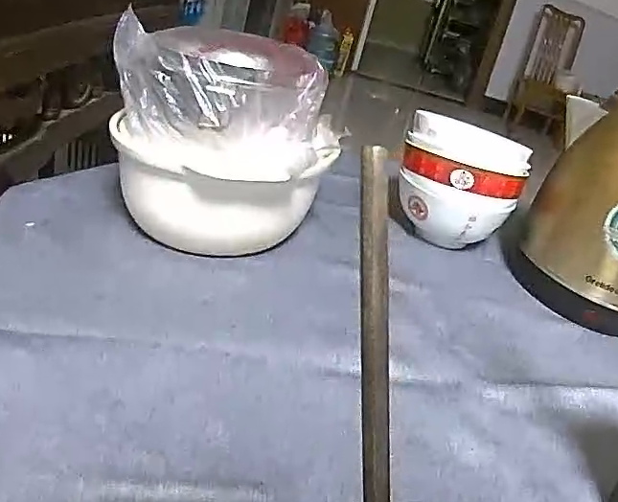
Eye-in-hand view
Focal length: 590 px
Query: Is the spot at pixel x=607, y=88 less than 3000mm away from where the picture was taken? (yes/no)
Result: No
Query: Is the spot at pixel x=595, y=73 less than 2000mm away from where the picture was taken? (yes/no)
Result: No
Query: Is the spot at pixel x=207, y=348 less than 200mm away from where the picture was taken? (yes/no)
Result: No
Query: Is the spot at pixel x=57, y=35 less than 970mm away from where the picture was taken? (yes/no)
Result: Yes
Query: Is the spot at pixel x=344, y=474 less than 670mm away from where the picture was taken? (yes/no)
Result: Yes
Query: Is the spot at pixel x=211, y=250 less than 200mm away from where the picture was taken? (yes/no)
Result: No
